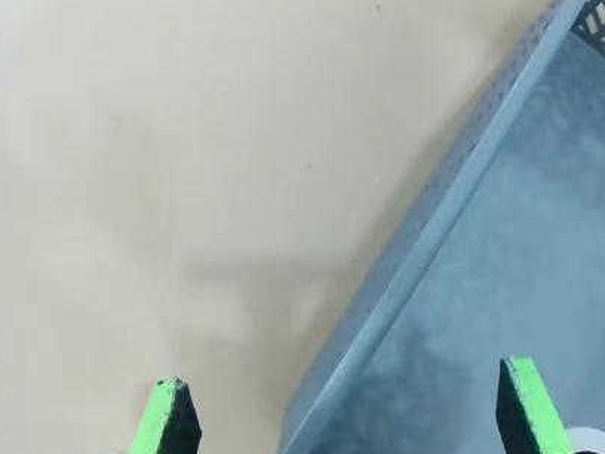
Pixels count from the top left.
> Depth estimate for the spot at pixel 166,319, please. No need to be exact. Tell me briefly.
Approximately 241 millimetres.
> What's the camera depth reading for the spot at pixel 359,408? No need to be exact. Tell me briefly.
It's roughly 238 millimetres from the lens.
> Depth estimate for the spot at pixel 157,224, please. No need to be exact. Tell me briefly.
248 millimetres or so.
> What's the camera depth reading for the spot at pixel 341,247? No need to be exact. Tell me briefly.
Maybe 252 millimetres.
